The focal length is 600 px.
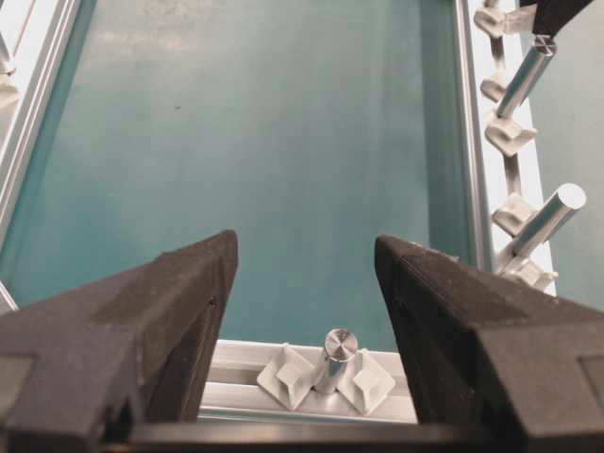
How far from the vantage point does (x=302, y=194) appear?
0.33 m

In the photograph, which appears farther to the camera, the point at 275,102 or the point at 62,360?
the point at 275,102

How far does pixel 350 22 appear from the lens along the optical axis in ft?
1.29

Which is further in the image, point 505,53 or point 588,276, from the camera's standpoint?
point 505,53

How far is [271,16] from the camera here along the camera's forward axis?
0.39m

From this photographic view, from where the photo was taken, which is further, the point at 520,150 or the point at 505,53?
the point at 505,53

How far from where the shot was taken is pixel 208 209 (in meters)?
0.32

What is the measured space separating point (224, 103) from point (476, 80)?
5.77 inches

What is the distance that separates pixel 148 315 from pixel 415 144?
29.1cm

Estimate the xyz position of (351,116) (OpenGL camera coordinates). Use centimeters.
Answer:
(3.5, 6.3, -35.8)

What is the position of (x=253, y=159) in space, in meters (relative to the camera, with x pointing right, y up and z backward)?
(-0.022, 0.035, -0.339)

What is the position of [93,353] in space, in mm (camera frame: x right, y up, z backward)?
(-24, -16, -71)

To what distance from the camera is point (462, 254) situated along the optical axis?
0.32 metres

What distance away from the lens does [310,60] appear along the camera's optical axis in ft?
1.23

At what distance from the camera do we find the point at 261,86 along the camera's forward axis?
0.36 metres

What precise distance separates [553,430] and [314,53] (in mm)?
342

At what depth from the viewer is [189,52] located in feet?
1.22

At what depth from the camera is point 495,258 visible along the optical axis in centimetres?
29.3

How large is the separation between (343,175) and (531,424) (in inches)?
11.03

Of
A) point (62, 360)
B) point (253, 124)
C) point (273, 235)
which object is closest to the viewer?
point (62, 360)

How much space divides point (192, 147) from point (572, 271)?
219mm

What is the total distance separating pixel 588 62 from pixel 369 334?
245 mm

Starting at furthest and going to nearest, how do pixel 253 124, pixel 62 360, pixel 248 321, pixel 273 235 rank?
1. pixel 253 124
2. pixel 273 235
3. pixel 248 321
4. pixel 62 360
